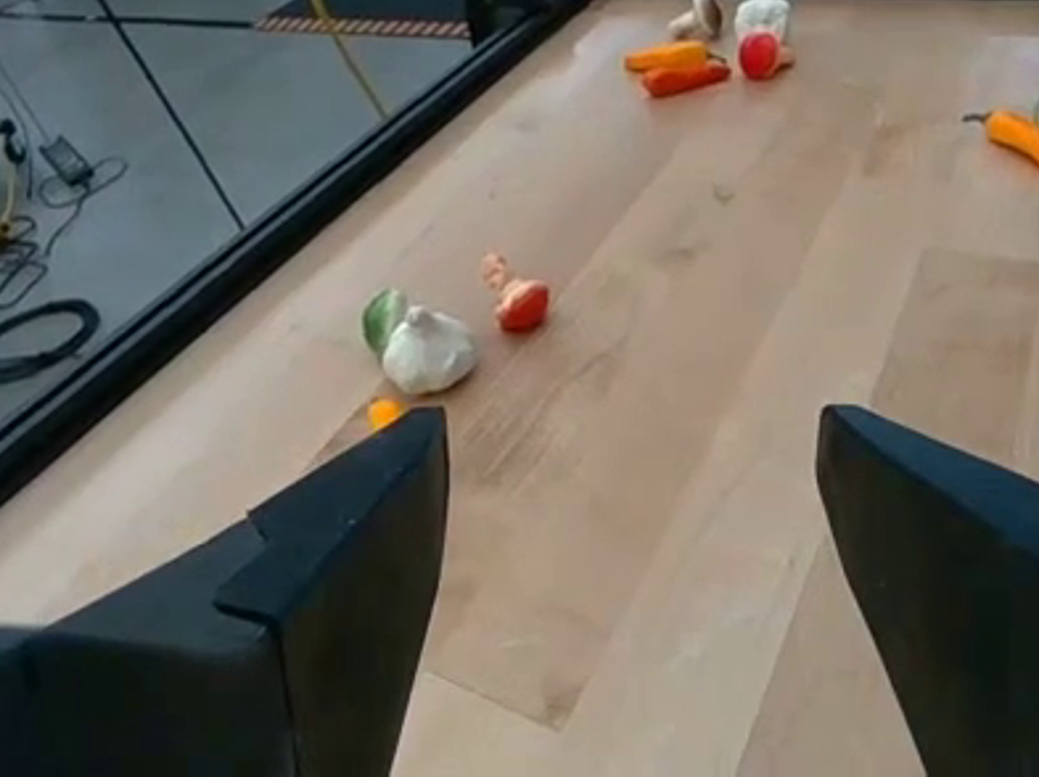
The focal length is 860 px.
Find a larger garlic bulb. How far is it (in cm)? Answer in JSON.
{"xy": [432, 350], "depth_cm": 34.0}
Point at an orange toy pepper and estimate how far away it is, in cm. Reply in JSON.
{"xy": [1013, 130], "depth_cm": 40.8}
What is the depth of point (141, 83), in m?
3.260
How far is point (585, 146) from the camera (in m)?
0.496
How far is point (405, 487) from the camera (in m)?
0.085
